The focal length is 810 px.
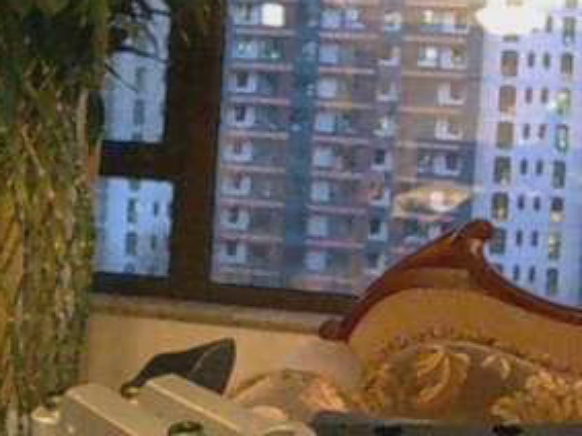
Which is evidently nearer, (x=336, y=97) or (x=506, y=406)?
(x=506, y=406)

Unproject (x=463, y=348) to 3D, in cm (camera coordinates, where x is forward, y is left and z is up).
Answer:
(145.8, -31.2, -23.4)

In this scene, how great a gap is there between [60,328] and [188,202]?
76.2 cm

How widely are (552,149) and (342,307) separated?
2.484ft

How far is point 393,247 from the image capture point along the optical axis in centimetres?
235.6

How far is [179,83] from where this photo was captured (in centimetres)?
242.7

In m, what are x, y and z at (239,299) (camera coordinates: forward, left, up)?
(2.441, 0.143, -0.234)

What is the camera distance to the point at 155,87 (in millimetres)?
2445

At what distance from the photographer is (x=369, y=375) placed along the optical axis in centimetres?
149.3

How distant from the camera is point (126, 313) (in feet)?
8.04

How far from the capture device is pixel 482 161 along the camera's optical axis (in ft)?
7.54

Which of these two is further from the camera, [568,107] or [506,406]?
[568,107]

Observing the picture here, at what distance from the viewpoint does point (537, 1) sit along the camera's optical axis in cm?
223.0

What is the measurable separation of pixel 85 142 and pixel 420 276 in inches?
29.80

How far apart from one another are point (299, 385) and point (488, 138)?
3.832 ft

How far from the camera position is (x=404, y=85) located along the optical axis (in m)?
2.32

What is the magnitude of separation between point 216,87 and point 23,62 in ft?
2.80

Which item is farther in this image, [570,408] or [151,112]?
[151,112]

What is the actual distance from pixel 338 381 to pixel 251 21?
1.28 meters

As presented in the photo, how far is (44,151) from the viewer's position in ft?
5.42

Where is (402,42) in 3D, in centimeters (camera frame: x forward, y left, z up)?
(231.4, -32.2, 51.0)
